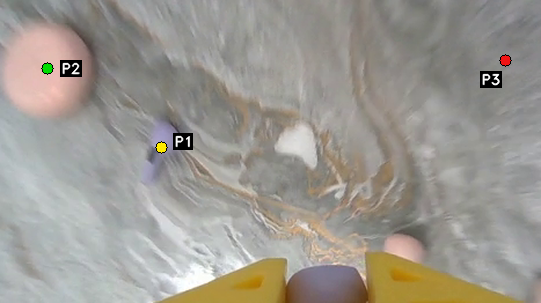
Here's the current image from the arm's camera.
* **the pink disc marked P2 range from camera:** 22.4 centimeters
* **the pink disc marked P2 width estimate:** 4.8 centimeters
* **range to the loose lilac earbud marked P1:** 21.4 centimeters
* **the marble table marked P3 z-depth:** 18.7 centimeters
